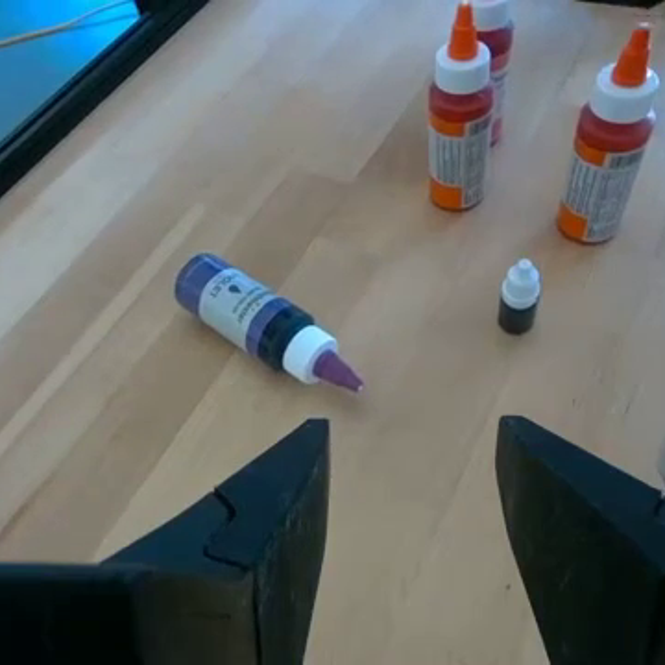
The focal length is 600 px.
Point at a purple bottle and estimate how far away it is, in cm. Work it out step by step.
Pixel: (253, 322)
Opposite edges: (254, 355), (289, 301)
Apparent size = √((289 - 254)² + (355 - 301)²) = 64 px
Actual size ≈ 3.3 cm
Depth = focal length · actual size / apparent size = 600 · 3.3 / 64 = 30.9 cm
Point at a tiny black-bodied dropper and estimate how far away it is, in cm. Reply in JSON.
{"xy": [518, 294], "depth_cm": 29.4}
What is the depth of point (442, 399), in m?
0.305
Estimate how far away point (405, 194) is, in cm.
38.9
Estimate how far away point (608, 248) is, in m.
0.344
